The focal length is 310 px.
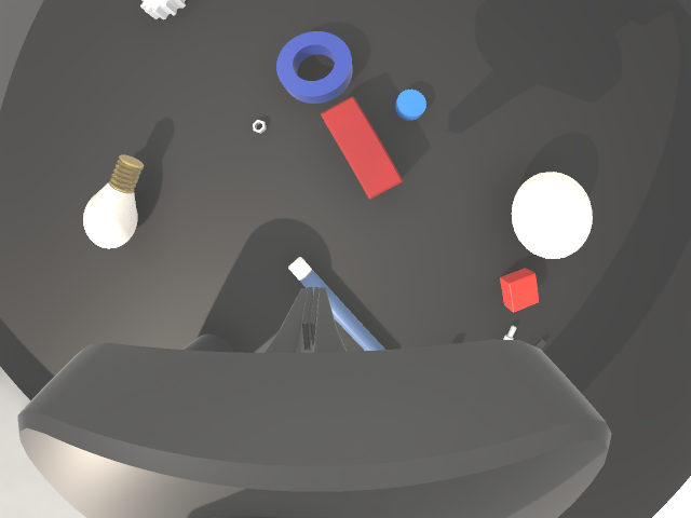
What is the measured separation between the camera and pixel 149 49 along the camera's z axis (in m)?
0.21

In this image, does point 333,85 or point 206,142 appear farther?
point 206,142

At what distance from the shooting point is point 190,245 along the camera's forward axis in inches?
9.98

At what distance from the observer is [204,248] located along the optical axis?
253 mm

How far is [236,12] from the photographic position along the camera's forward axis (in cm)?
20.6

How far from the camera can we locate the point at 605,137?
0.21 m

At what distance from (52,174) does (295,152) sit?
0.32 metres

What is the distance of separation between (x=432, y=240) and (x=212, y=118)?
0.21 metres

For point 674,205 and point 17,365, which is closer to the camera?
point 674,205

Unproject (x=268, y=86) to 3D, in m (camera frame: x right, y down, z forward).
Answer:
(-0.063, -0.141, 0.222)

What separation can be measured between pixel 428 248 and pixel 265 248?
133 millimetres

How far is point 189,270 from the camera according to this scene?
0.848ft

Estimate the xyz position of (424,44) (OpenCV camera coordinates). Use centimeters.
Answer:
(6.5, -17.7, 20.8)

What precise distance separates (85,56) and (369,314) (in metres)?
0.43

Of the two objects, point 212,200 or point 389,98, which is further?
point 212,200

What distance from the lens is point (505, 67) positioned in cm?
20.7

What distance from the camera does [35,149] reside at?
23.9cm
